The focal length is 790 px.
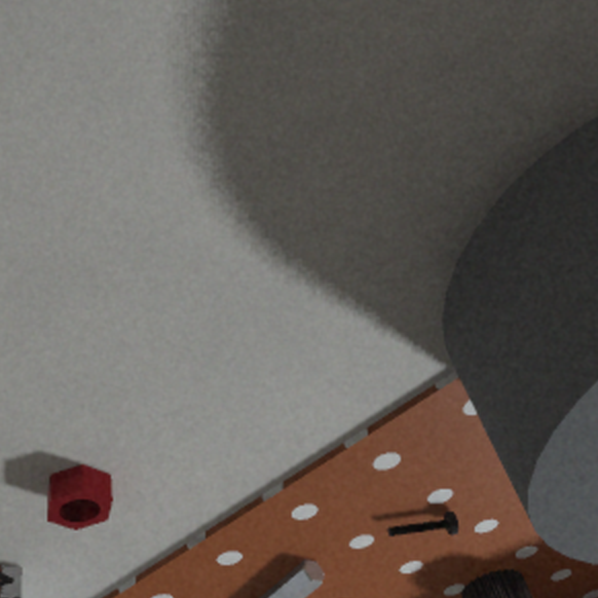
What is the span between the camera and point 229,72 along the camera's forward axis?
0.454 ft

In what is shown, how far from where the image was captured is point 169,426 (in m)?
0.201

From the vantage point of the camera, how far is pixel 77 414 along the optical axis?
7.47 inches

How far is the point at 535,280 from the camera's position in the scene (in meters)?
0.156

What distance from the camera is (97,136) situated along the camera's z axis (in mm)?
141

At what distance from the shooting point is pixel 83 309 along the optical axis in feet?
0.549

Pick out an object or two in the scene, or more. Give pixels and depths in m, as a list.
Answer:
- nut [79, 488]: 0.198 m
- bolt [434, 525]: 0.252 m

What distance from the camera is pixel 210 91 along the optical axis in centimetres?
14.0
